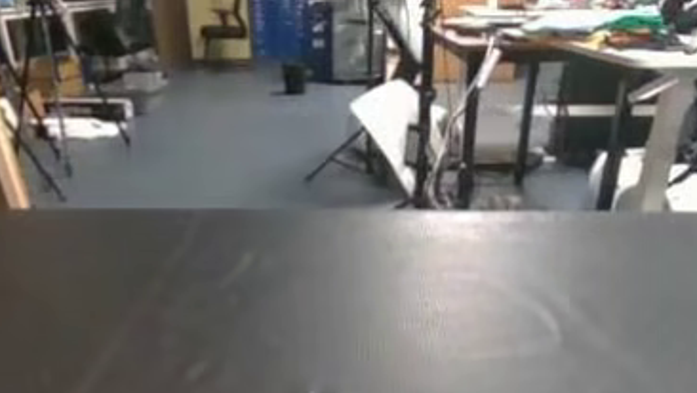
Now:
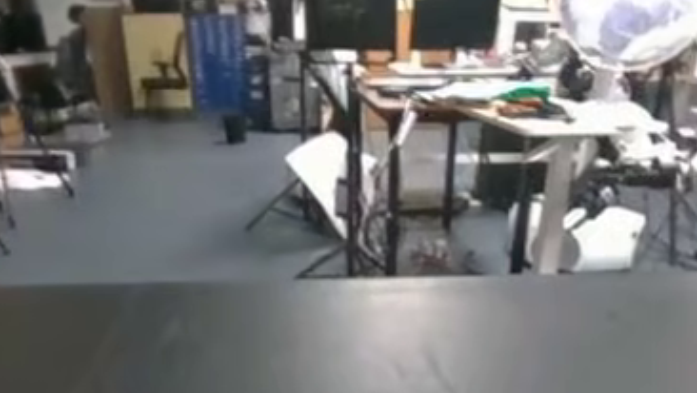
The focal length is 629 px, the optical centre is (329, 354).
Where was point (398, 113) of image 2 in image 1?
[480, 51]
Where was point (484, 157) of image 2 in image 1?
[563, 109]
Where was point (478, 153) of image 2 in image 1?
[556, 106]
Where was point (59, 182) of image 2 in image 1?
[117, 130]
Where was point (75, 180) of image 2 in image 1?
[132, 128]
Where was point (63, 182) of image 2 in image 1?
[121, 130]
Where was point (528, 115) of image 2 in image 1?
[639, 46]
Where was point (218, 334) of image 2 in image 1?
[300, 270]
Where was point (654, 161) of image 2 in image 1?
out of view
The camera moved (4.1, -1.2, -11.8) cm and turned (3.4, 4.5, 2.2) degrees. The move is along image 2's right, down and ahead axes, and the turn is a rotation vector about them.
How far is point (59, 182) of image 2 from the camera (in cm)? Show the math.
Same point in image 1: (117, 130)
Lens distortion: small
With the camera's turn undone = (117, 130) rotated by (-3.4, -4.5, -2.2) degrees = (57, 174)
Disparity in y = 174 - 182 = -8 px, too small to triangulate
Depth by eye ≈ 423.0 cm
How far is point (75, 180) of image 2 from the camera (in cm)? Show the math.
Same point in image 1: (132, 128)
Lens distortion: small
With the camera's turn undone = (132, 128) rotated by (-3.4, -4.5, -2.2) degrees = (73, 172)
Disparity in y = 172 - 180 = -8 px, too small to triangulate
Depth by eye ≈ 437.2 cm
